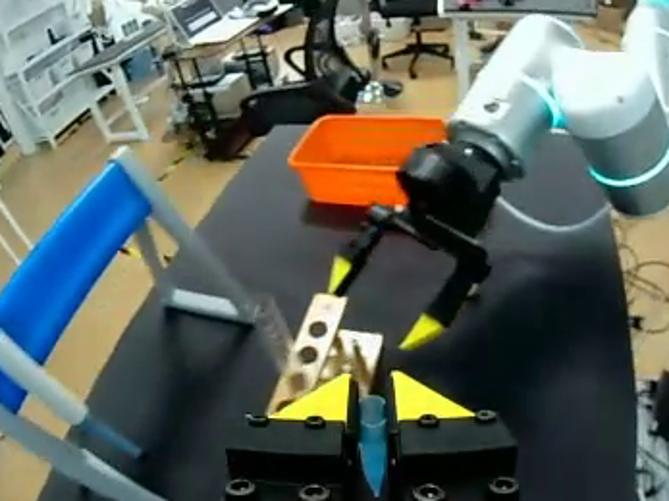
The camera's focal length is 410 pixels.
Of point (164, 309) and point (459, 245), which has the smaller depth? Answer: Point (459, 245).
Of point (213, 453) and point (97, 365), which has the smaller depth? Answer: Point (213, 453).
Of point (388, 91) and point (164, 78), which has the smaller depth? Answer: Point (388, 91).
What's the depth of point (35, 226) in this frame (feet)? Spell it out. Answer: Eight feet.
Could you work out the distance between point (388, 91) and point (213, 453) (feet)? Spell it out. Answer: Eight feet.
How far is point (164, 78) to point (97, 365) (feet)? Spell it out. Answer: Twelve feet.
